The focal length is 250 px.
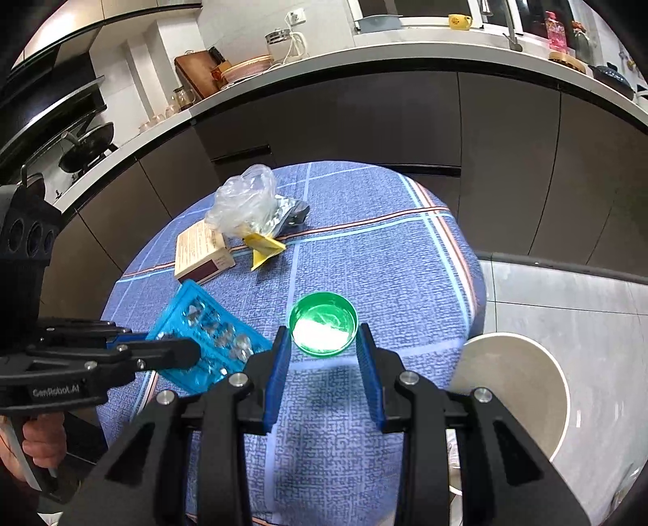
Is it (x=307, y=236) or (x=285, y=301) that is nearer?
(x=285, y=301)

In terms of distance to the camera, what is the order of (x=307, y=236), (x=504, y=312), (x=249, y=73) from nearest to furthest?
(x=307, y=236) < (x=504, y=312) < (x=249, y=73)

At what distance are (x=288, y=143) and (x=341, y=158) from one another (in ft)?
0.668

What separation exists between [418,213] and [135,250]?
940 mm

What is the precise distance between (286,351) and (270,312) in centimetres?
12.7

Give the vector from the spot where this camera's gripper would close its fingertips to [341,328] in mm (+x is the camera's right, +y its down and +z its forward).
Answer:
(8, -4, 5)

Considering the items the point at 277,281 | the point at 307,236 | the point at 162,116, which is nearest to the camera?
the point at 277,281

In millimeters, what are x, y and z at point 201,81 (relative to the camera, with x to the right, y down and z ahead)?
(-700, -1060, 974)

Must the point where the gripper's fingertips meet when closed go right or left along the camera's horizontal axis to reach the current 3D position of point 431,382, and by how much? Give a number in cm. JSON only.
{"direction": "right", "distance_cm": 3.5}

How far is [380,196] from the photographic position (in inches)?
12.56

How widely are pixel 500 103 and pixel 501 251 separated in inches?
22.74

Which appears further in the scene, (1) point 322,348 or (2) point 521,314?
(2) point 521,314

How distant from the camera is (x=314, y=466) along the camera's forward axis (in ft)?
0.405

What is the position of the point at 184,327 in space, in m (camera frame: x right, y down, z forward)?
(-0.086, 0.036, 0.132)

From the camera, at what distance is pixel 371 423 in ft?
0.453

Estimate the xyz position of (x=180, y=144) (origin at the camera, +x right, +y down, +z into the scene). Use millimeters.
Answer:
(-616, -528, 827)

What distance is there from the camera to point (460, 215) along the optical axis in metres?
0.786

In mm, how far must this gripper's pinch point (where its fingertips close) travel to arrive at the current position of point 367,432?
74

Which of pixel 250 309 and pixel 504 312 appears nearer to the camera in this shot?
pixel 250 309

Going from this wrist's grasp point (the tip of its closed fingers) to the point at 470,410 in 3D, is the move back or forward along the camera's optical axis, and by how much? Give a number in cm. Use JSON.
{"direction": "back", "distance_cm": 6.8}

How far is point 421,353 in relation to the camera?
0.536 feet

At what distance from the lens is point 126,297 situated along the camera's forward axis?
313 mm

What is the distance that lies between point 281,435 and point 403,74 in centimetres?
79.1

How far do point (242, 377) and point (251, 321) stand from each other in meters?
0.155

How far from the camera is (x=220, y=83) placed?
1.035 meters

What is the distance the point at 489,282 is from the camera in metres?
0.807

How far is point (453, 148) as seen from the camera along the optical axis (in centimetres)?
62.2
